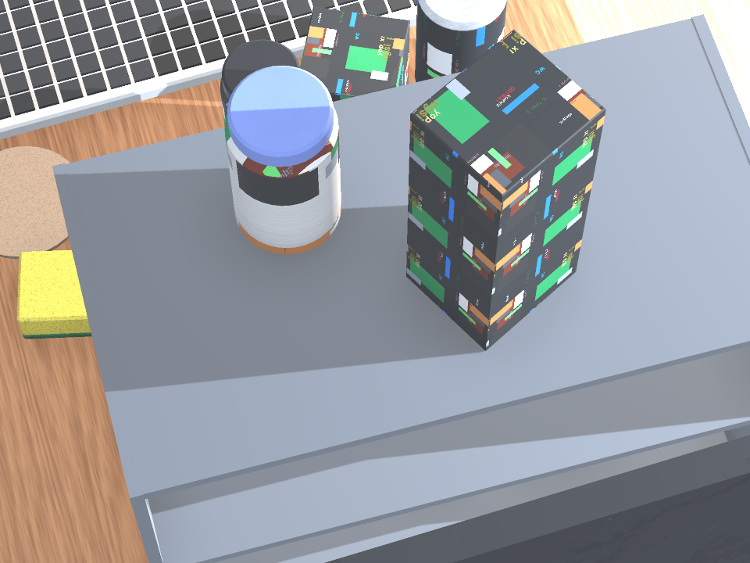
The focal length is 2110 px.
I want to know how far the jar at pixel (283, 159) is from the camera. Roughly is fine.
117 centimeters.
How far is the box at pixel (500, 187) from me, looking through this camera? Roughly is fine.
107 centimeters.
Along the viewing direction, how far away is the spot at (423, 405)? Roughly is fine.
122 centimeters.
